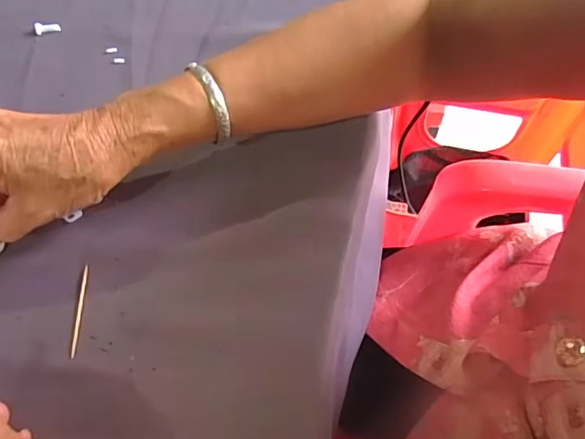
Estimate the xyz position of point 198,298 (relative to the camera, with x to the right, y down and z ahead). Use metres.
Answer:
(-0.060, 0.050, 0.315)

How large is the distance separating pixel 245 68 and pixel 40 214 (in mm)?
156

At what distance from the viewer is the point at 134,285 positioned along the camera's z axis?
1.057ft

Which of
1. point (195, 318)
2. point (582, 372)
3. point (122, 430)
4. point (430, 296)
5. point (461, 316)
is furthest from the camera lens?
point (430, 296)

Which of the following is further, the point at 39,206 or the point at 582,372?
the point at 39,206

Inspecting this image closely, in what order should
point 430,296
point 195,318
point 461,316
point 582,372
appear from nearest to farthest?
point 582,372 < point 195,318 < point 461,316 < point 430,296

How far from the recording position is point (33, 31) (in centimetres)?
44.6

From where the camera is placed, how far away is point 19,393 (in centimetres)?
28.9

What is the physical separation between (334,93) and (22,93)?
0.901ft

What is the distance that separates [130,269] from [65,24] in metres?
0.261

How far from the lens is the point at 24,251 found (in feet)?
1.096

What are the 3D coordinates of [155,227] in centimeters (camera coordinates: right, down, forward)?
(-9.4, 0.6, 34.0)

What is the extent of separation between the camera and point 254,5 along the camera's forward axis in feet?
1.541

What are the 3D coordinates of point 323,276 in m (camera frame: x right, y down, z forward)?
(0.021, 0.038, 0.323)

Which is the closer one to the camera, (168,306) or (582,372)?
(582,372)

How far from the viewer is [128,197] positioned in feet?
1.183

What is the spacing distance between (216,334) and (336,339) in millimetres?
76

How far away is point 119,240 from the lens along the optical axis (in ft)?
1.101

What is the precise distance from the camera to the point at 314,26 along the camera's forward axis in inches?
12.45

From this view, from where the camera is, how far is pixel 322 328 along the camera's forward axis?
1.032 feet

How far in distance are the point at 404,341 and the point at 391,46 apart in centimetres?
22.6

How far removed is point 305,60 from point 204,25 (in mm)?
180

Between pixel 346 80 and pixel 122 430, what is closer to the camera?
pixel 122 430
